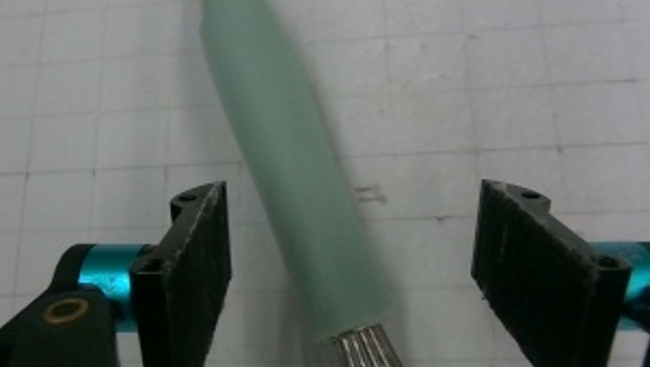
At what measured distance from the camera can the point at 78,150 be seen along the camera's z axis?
0.492 ft

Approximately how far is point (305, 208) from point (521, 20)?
93 mm

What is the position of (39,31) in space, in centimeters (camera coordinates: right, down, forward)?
(-10.1, -5.4, 16.2)

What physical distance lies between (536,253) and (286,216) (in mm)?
59

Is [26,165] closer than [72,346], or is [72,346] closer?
[72,346]

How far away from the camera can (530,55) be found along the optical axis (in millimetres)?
146

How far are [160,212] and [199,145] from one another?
24mm

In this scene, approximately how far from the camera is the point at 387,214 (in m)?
0.14

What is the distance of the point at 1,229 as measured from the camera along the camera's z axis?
14.6 centimetres

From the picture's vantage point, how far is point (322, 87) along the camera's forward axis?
0.15 metres

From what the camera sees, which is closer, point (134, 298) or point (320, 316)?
point (134, 298)

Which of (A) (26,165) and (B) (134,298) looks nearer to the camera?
(B) (134,298)

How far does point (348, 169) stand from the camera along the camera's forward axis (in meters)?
0.14

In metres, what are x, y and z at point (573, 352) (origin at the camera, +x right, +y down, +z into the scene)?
(0.037, 0.025, 0.071)

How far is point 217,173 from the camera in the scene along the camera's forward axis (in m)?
0.14

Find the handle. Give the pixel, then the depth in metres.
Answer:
[290,167], 0.120 metres

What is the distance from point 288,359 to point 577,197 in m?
0.09

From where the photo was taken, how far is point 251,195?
142 millimetres
